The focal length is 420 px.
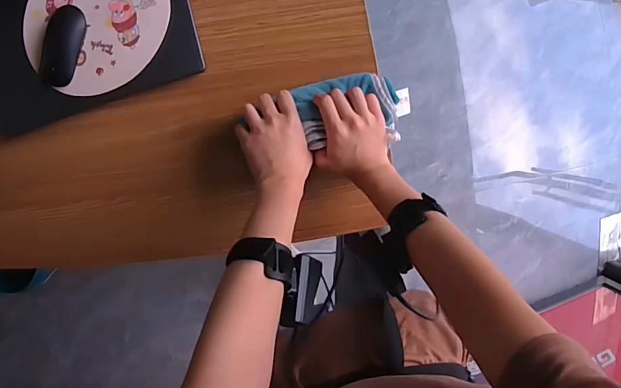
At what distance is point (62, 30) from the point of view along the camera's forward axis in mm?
431

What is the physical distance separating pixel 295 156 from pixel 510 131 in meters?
1.096

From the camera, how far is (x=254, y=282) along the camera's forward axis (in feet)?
1.076

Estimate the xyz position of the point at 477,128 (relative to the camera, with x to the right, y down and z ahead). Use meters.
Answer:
(0.543, -0.195, 1.255)

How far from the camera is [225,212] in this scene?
1.741 ft

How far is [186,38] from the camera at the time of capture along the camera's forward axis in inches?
18.40

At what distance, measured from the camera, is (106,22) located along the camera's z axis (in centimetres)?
45.1

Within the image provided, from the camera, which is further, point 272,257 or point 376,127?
point 376,127

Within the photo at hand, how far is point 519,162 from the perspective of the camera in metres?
1.290

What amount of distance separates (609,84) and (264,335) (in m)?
1.641

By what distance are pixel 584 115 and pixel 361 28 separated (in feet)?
4.113

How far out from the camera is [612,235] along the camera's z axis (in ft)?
4.546

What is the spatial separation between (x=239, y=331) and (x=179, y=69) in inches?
13.05

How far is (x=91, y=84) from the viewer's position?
45.9 centimetres

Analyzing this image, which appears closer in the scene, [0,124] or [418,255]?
[418,255]

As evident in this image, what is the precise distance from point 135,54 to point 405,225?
1.228 ft

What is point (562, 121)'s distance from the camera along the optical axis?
1.291 meters

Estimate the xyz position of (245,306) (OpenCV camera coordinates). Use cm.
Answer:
(-4.8, 8.7, 30.8)

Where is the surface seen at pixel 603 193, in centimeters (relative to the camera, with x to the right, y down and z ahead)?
(118.7, 4.2, 137.7)

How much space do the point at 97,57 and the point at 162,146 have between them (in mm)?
145
